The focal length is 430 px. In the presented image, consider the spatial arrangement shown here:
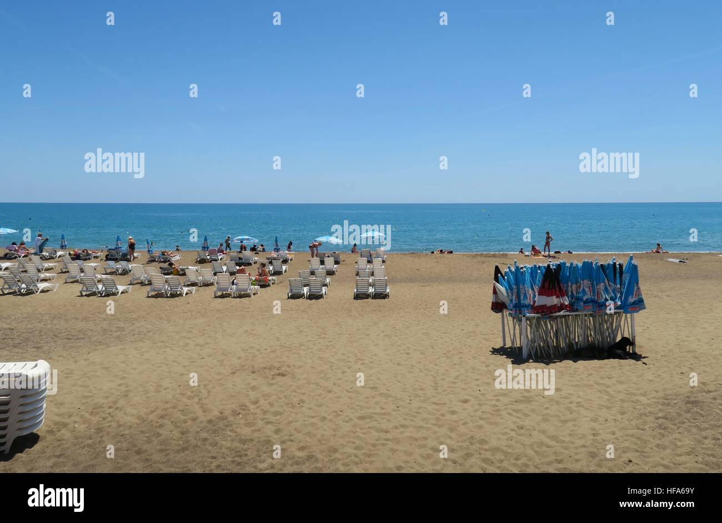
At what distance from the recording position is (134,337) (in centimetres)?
1000

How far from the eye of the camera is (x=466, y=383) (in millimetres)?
7164

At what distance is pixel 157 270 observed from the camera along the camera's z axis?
20.8 metres

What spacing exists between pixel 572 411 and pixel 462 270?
16.0 meters

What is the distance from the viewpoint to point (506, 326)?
10.7 meters

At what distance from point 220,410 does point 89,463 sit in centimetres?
170

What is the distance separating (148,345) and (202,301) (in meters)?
4.93

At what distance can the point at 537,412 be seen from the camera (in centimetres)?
607

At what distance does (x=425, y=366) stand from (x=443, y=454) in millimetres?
3061

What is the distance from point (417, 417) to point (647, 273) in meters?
18.5

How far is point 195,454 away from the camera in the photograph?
5.06 m

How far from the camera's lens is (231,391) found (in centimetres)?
693

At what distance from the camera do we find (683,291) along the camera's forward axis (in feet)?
48.6

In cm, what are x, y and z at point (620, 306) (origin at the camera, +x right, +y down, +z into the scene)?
(501, 87, 829)

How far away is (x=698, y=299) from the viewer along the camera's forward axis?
43.9ft

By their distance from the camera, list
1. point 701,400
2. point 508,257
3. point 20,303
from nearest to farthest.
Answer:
point 701,400
point 20,303
point 508,257

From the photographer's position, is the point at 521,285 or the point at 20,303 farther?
the point at 20,303

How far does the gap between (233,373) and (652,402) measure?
6.74 m

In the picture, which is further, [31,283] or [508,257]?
[508,257]

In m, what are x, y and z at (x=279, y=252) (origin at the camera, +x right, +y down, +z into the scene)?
(-4.83, -0.51, 25.25)

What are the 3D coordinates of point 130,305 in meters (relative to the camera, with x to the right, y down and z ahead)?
(-7.33, 1.40, 13.61)

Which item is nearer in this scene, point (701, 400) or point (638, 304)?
point (701, 400)
